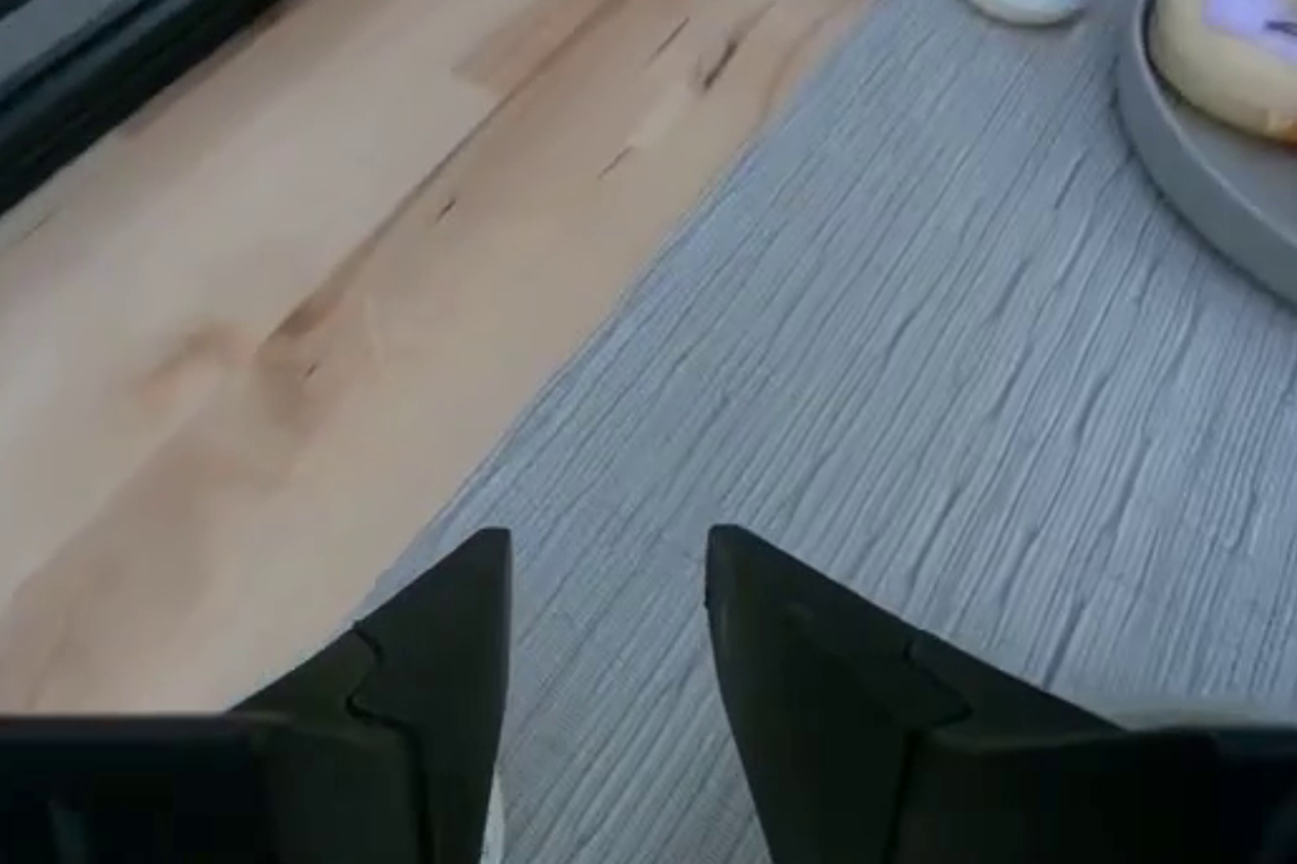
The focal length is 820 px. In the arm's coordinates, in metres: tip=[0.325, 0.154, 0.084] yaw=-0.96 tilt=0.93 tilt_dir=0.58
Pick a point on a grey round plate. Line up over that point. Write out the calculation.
Grey round plate: at (1255, 190)
Going straight down, the gripper lands at: (576, 722)
Error right in the image ≈ 0.213 m
Error up in the image ≈ 0.154 m
Image right, in the arm's axes = (cos(yaw), sin(yaw)) = (cos(-0.96), sin(-0.96)) = (0.574, -0.819)
Image up, in the arm's axes = (-sin(yaw), cos(yaw)) = (0.819, 0.574)
Move = error right · image right + error up · image up = 0.213 · (0.574, -0.819) + 0.154 · (0.819, 0.574) = (0.248, -0.086) m
Goal = tip + move = (0.325, 0.154) + (0.248, -0.086) = (0.573, 0.068) m
Distance to move = √(0.248² + (-0.086)²) = 0.262 m
Already lined up (within 0.02 m)? 0.262 ≥ 0.02, so no
